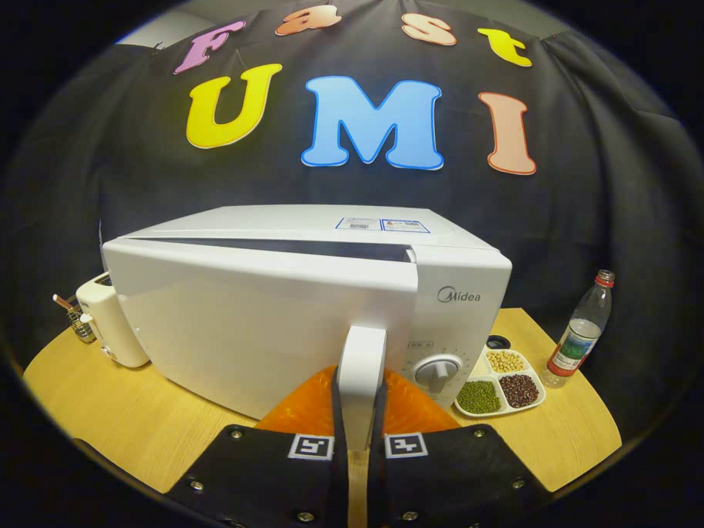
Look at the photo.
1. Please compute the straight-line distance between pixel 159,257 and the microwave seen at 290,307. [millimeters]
125 mm
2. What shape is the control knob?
Round
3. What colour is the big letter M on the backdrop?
Blue
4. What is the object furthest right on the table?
It is a clear plastic bottle with a red cap.
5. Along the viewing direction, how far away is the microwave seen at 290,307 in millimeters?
144 mm
